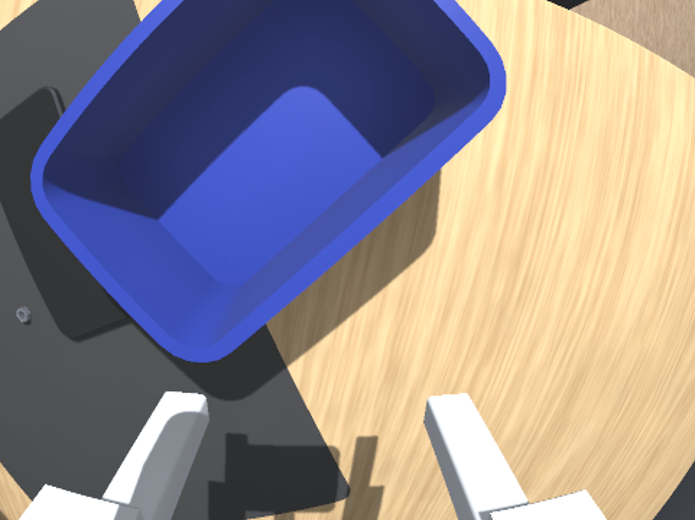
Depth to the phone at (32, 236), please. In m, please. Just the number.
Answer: 0.199
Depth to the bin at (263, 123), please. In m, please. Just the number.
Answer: 0.198
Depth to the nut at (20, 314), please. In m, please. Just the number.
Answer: 0.218
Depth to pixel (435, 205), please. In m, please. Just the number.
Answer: 0.220
